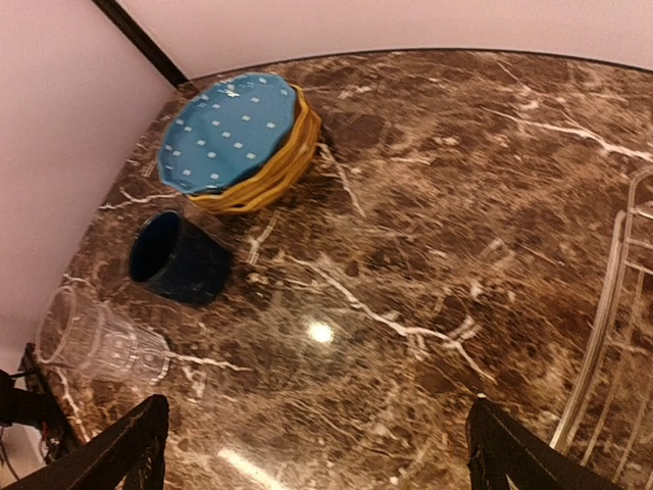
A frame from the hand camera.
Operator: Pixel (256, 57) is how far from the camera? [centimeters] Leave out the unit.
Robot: 60.7
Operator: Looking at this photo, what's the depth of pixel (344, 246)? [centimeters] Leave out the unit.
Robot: 33.8
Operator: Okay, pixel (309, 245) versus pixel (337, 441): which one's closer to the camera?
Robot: pixel (337, 441)
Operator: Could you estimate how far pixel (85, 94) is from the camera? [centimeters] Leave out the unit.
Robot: 58.8
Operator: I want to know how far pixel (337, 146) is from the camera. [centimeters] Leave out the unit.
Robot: 40.5
